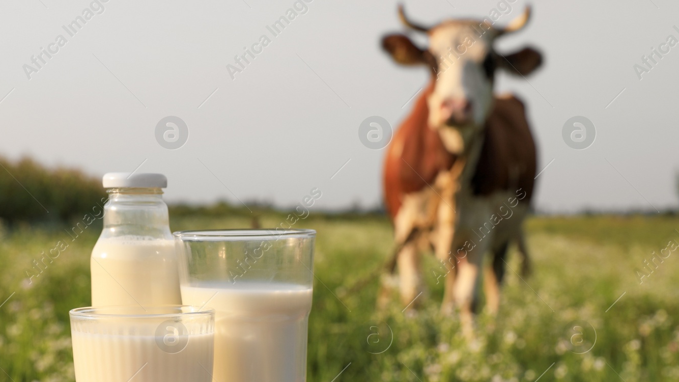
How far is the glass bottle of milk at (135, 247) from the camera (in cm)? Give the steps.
Opposite edges: (135, 173), (135, 306)
True size ≈ 8.5 cm
Apparent size = 306 − 173 = 133 px
Focal length ≈ 1680 px
Distance = focal length × true size / apparent size = 1680 × 8.5 / 133 = 107.4 cm
